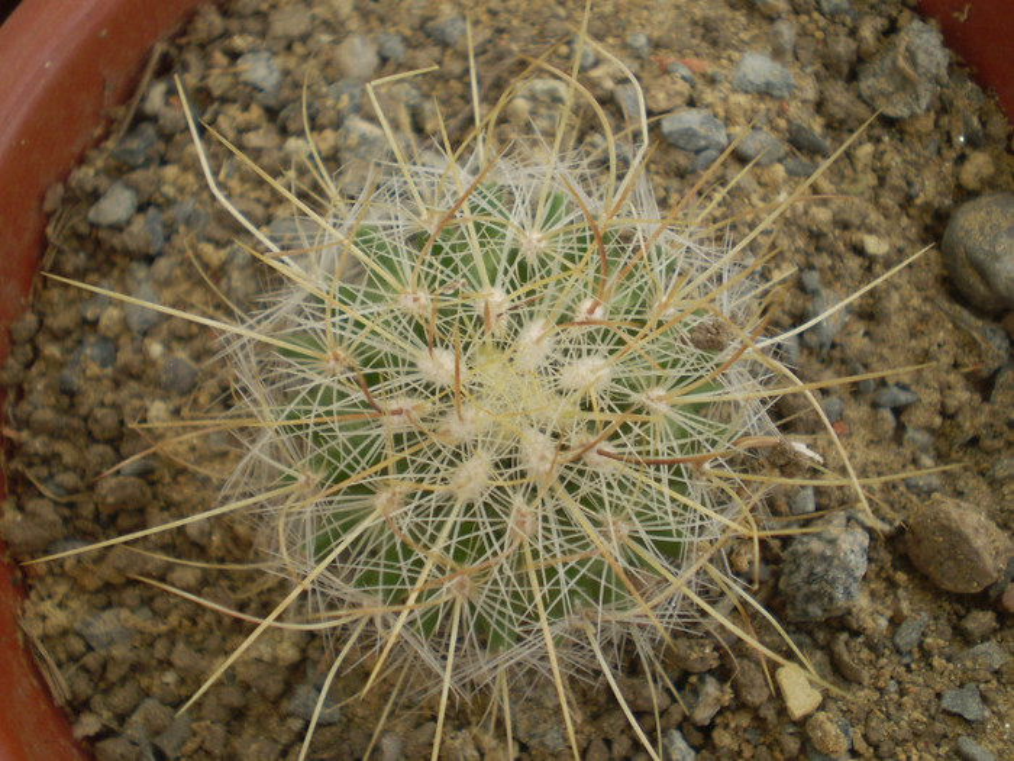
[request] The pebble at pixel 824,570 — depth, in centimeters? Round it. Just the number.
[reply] 13
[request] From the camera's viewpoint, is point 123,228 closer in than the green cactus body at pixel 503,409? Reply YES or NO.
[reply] NO
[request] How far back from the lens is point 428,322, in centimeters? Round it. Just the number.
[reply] 12
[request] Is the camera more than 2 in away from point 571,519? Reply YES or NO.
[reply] YES
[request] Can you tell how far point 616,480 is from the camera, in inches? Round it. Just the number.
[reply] 5
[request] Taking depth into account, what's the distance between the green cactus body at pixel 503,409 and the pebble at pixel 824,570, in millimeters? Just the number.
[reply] 40
